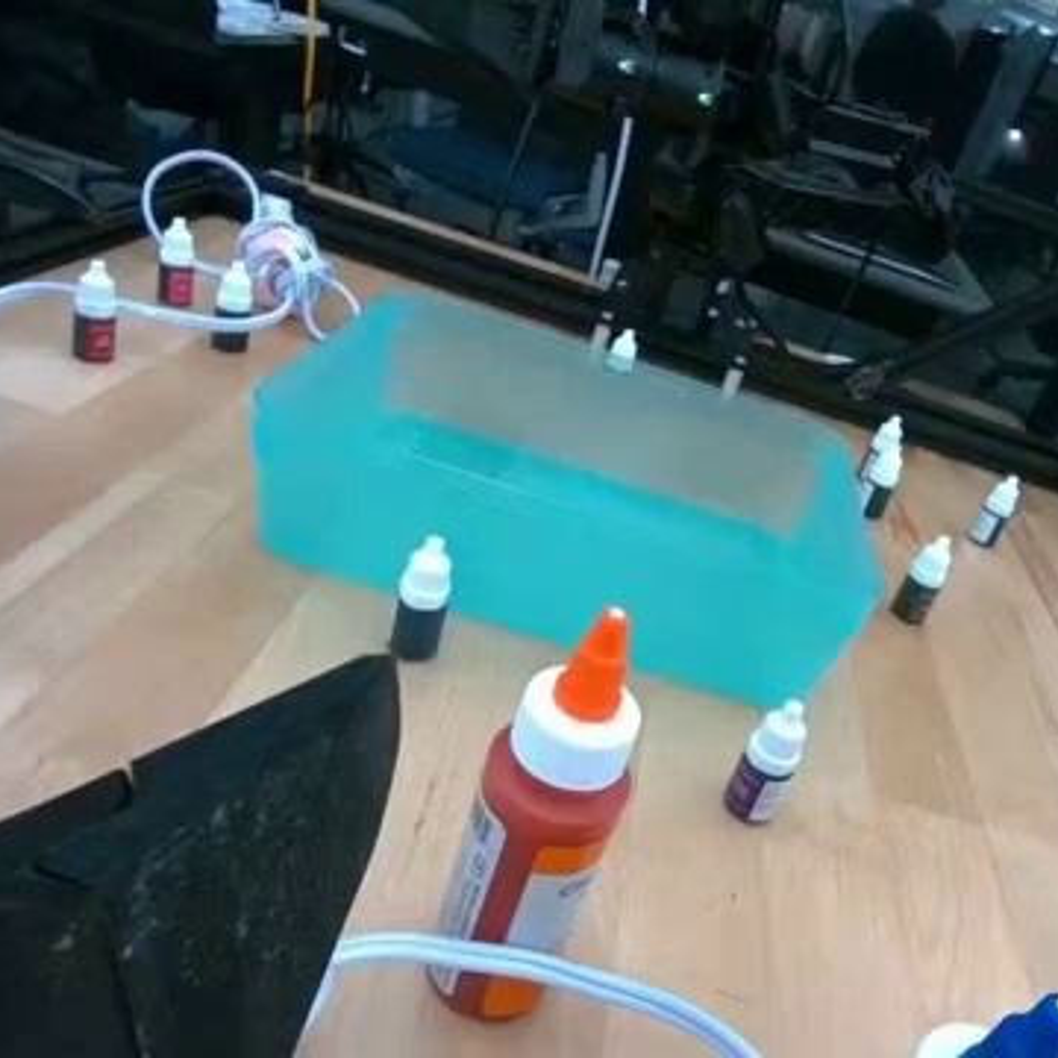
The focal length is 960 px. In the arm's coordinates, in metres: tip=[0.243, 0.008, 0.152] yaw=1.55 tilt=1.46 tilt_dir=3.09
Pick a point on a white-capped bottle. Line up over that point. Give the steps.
White-capped bottle: at (777, 745)
Where the gripper would land: below the image
Offset right in the image ≈ 0.072 m
Offset up in the image ≈ 0.171 m
Image right, in the arm's axes = (cos(yaw), sin(yaw)) = (cos(1.55), sin(1.55)) = (0.021, 1.000)
Image up, in the arm's axes = (-sin(yaw), cos(yaw)) = (-1.000, 0.021)
Move = offset right × image right + offset up × image up = 0.072 × (0.021, 1.000) + 0.171 × (-1.000, 0.021) = (-0.169, 0.076) m
New position = tip + move = (0.243, 0.008) + (-0.169, 0.076) = (0.074, 0.084) m
Distance to move = √((-0.169)² + 0.076²) = 0.185 m
Lined up before moving (within 0.02 m)? 0.185 ≥ 0.02, so no
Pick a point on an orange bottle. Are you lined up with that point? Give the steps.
Orange bottle: at (553, 783)
Where the gripper would land: below the image
Offset right in the image ≈ -0.009 m
Offset up in the image ≈ 0.074 m
Image right, in the arm's axes = (cos(yaw), sin(yaw)) = (cos(1.55), sin(1.55)) = (0.021, 1.000)
Image up, in the arm's axes = (-sin(yaw), cos(yaw)) = (-1.000, 0.021)
Move = offset right × image right + offset up × image up = -0.009 × (0.021, 1.000) + 0.074 × (-1.000, 0.021) = (-0.074, -0.007) m
New position = tip + move = (0.243, 0.008) + (-0.074, -0.007) = (0.169, 0.001) m
Distance to move = √((-0.074)² + (-0.007)²) = 0.074 m
Lined up (within 0.02 m)? 0.074 ≥ 0.02, so no
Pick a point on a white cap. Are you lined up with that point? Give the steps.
White cap: at (430, 568)
Where the gripper would land: below the image
Offset right in the image ≈ -0.058 m
Offset up in the image ≈ 0.212 m
Image right, in the arm's axes = (cos(yaw), sin(yaw)) = (cos(1.55), sin(1.55)) = (0.021, 1.000)
Image up, in the arm's axes = (-sin(yaw), cos(yaw)) = (-1.000, 0.021)
Move = offset right × image right + offset up × image up = -0.058 × (0.021, 1.000) + 0.212 × (-1.000, 0.021) = (-0.213, -0.054) m
New position = tip + move = (0.243, 0.008) + (-0.213, -0.054) = (0.030, -0.046) m
Distance to move = √((-0.213)² + (-0.054)²) = 0.220 m
Lined up (within 0.02 m)? 0.220 ≥ 0.02, so no
